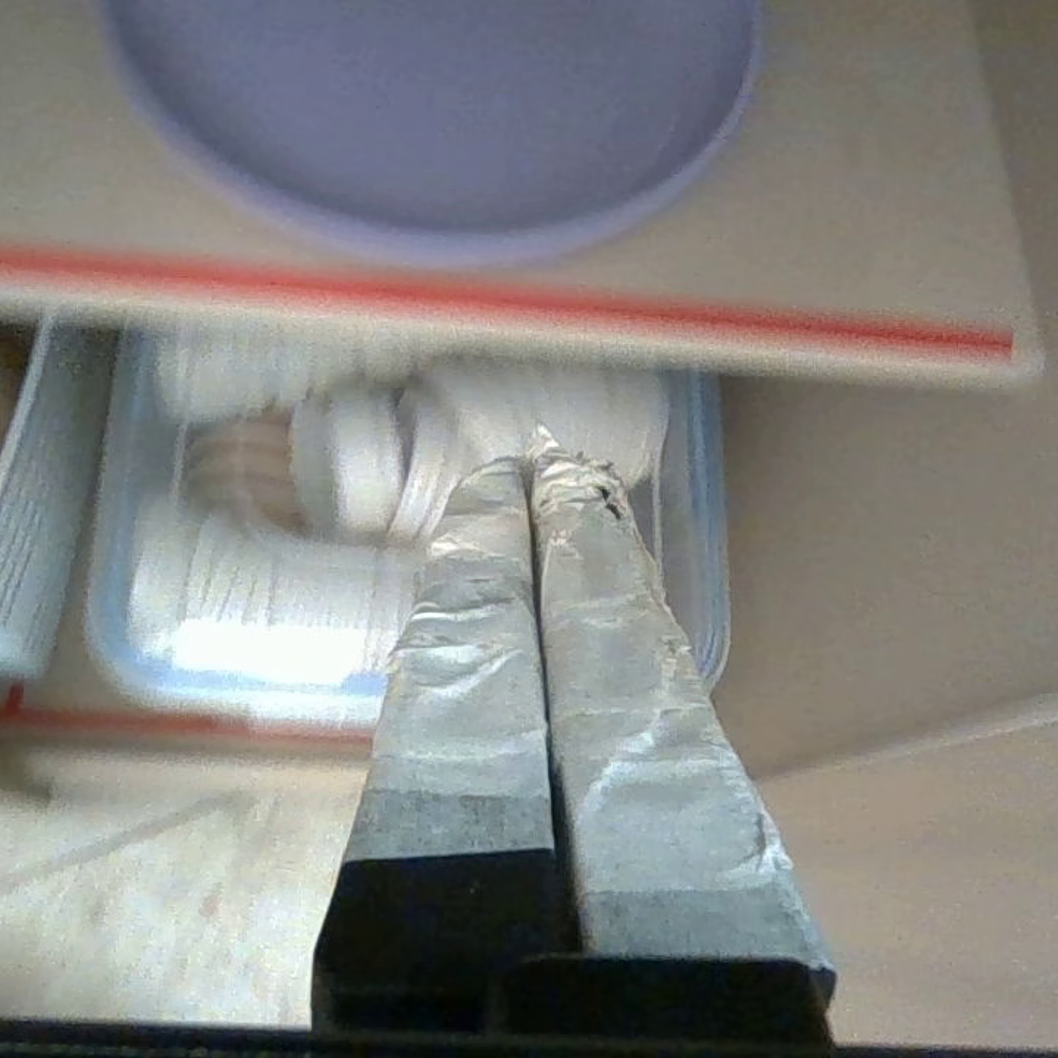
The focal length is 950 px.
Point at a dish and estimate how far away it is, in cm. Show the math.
Location: (434, 112)
Opposite edges: (162, 132), (733, 132)
Apparent size = 733 - 162 = 571 px
Physical size ≈ 16.9 cm
Distance = focal length · physical size / apparent size = 950 · 16.9 / 571 = 28.1 cm
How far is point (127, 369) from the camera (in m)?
0.478
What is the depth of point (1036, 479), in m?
0.280
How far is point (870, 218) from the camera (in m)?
0.295
